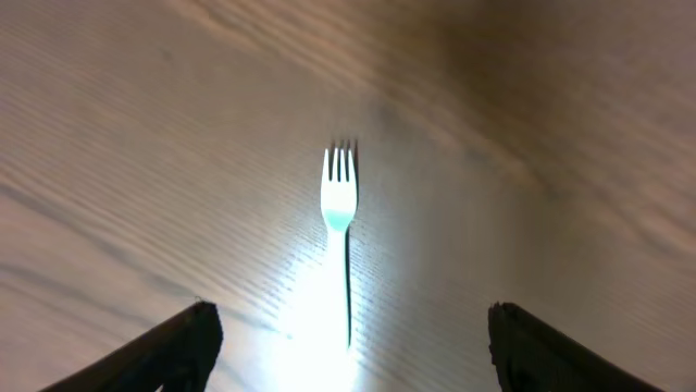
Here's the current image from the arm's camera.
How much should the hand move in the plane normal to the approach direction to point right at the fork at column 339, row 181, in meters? 0.007 m to the left, 0.028 m down
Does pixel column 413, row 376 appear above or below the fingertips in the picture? below
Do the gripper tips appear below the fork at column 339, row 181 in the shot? yes
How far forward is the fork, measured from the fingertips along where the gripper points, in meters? 0.159 m
